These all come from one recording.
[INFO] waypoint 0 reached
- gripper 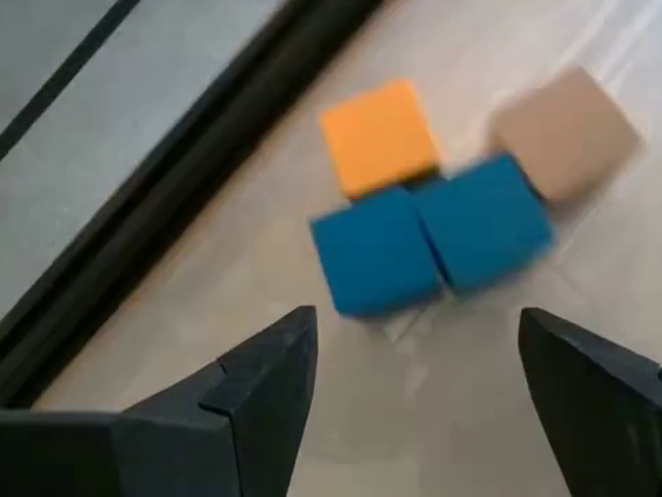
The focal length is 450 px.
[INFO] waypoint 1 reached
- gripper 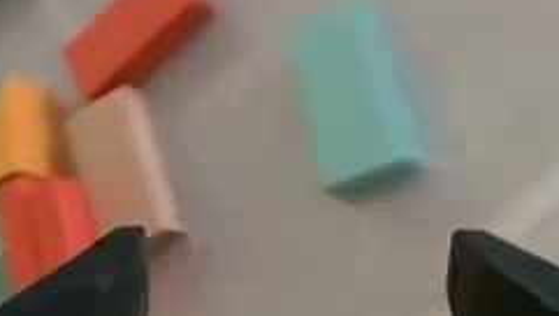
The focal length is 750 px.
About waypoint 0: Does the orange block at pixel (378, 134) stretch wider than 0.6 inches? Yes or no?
Yes.
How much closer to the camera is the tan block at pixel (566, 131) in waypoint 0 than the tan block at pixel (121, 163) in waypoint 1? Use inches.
6.3 inches.
